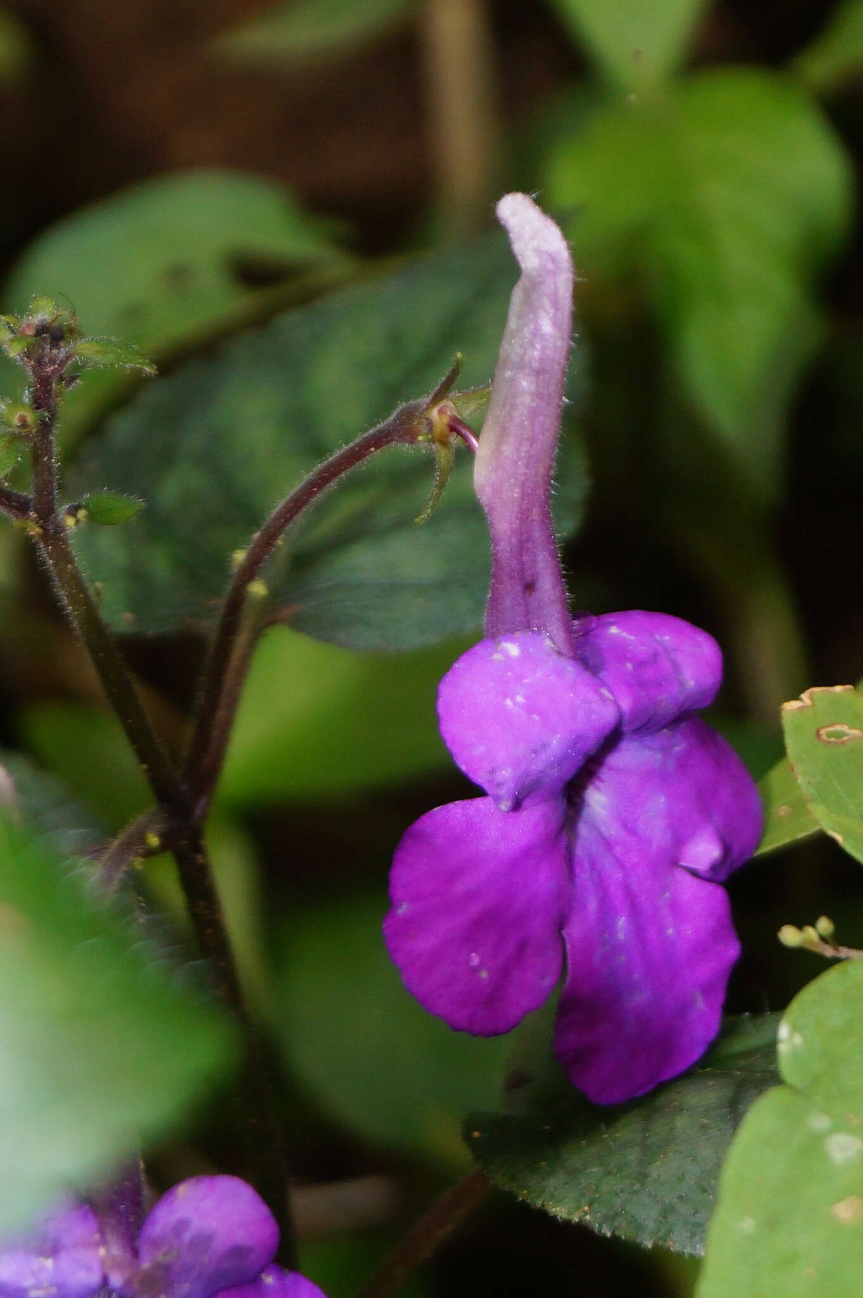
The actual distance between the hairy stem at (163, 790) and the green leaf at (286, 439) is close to 0.9 inches.
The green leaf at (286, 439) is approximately 0.6 inches in width.
